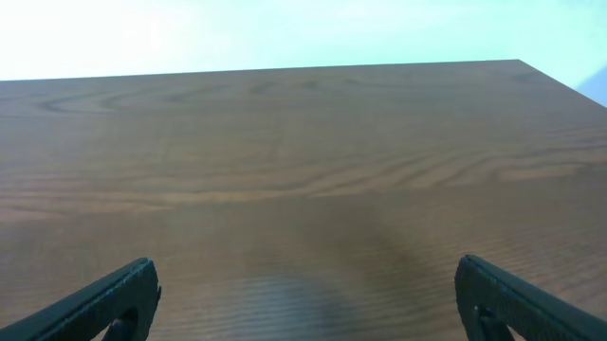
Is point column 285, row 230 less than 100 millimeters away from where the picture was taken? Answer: No.
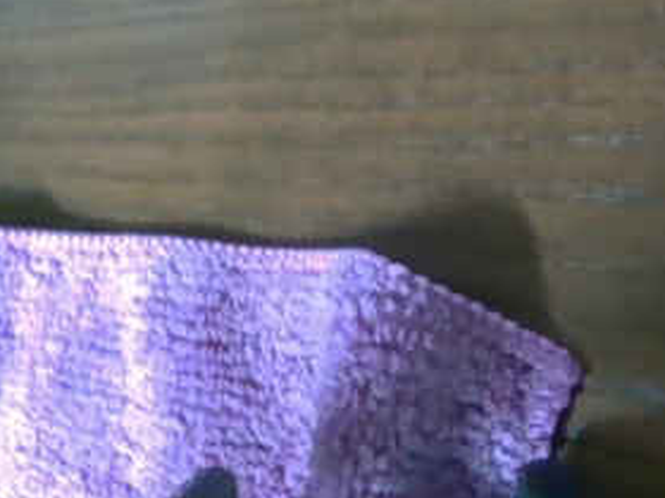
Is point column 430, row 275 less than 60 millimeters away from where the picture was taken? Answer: No.
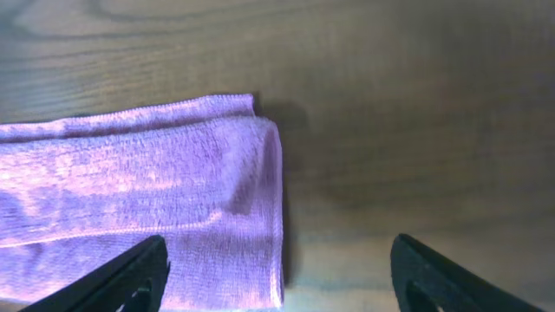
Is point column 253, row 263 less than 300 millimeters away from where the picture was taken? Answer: Yes.
